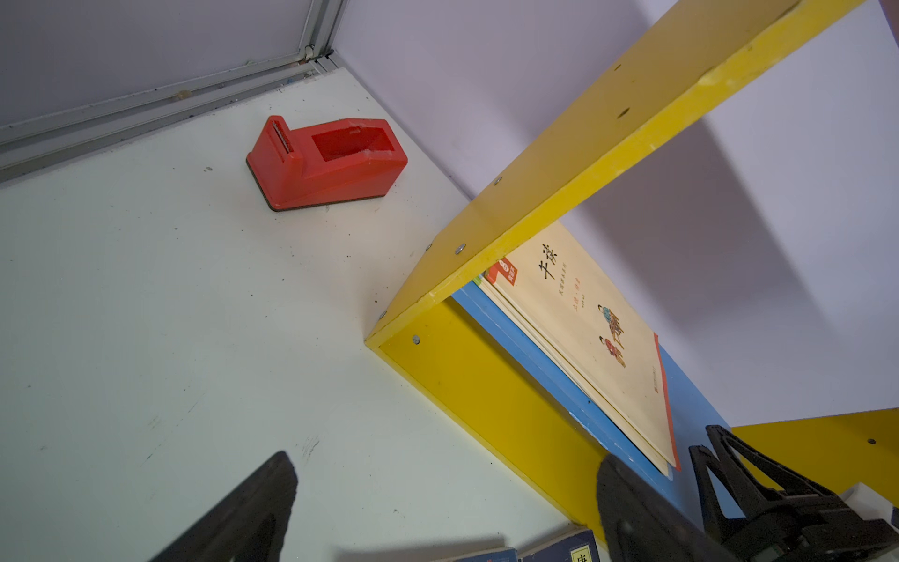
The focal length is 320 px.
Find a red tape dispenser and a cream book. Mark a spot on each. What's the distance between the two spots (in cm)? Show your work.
Red tape dispenser: pixel (338, 160), depth ~ 31.8 cm
Cream book: pixel (550, 287), depth ~ 29.0 cm
Difference in the image plane ~ 23.8 cm
Depth difference = 31.8 - 29.0 = 2.8 cm
Straight-line distance = sqrt(difference in the image plane**2 + depth difference**2) = sqrt(23.8**2 + 2.8**2) = 24.0 cm
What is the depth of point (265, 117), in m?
0.355
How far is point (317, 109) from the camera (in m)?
0.411
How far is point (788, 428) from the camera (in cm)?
42.5
